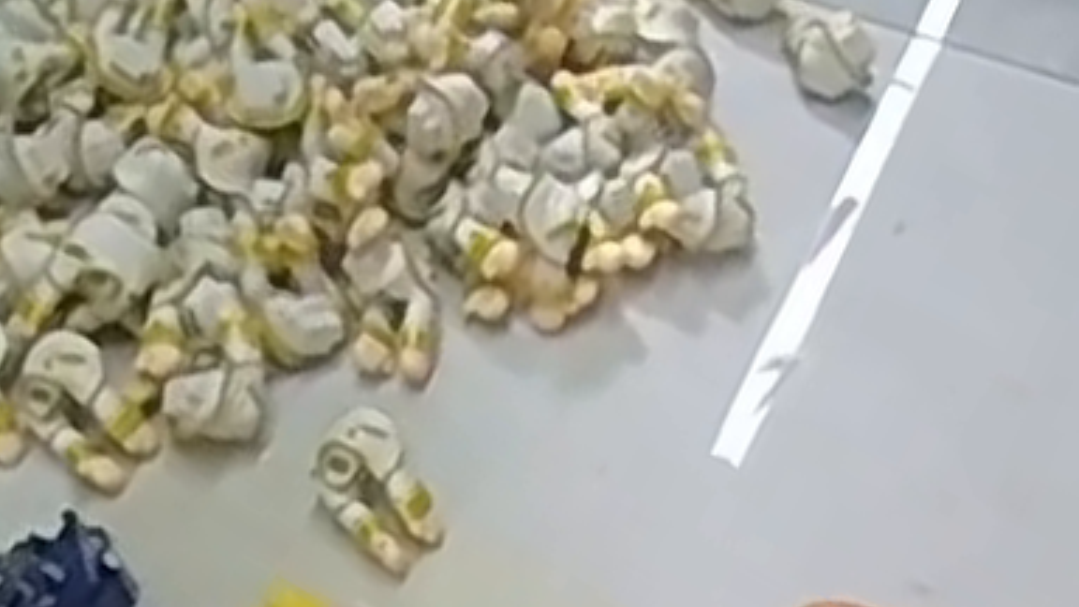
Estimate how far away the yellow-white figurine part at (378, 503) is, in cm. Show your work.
Edge pixels: (331, 427), (408, 572)
True span ≈ 3.2 cm
Span in pixels = √((408 - 331)² + (572 - 427)²) = 164 px
Focal length ≈ 1890 px
Distance = focal length × true span / span in pixels = 1890 × 3.2 / 164 = 36.9 cm
